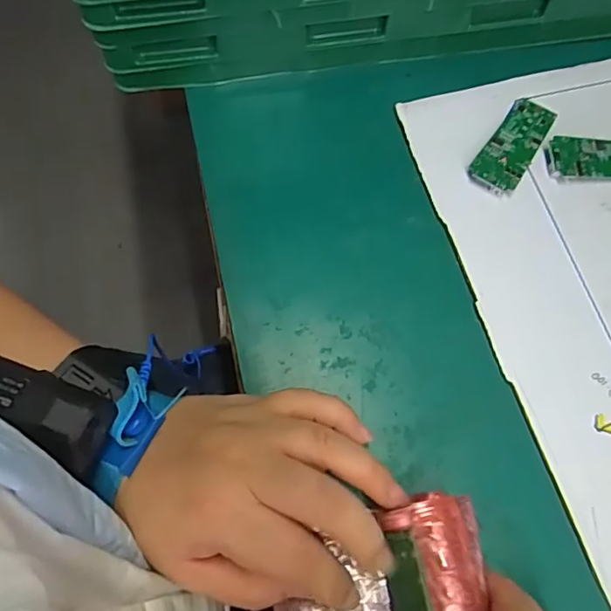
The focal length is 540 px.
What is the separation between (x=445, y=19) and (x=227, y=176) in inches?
7.40

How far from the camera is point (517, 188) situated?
1.002 ft

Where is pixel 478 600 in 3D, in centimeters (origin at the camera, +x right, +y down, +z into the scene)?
(6.6, 11.2, 20.5)

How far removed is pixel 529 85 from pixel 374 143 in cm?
11.1

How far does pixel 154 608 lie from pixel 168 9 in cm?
29.6

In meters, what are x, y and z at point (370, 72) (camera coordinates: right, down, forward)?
(0.043, -0.153, 0.355)

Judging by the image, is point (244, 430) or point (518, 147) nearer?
point (244, 430)

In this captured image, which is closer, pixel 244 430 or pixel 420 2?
pixel 244 430

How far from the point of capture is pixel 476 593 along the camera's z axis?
0.678 ft

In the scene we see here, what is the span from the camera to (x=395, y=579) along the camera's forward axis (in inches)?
8.79

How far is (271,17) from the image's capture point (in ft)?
1.00

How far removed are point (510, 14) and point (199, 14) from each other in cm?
19.0

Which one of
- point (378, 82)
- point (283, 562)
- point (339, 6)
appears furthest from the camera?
point (378, 82)

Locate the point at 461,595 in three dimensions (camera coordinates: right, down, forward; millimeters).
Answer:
(59, 111, 205)

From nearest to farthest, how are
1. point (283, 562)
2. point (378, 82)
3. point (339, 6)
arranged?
point (283, 562) < point (339, 6) < point (378, 82)

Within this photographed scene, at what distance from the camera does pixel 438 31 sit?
0.34 m

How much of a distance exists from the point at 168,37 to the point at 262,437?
0.766 ft

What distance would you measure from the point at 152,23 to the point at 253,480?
0.25 meters

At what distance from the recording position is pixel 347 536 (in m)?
0.21

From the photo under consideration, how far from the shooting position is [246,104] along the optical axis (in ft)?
1.21

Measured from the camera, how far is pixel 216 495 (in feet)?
0.69

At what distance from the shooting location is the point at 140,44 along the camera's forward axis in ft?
1.02
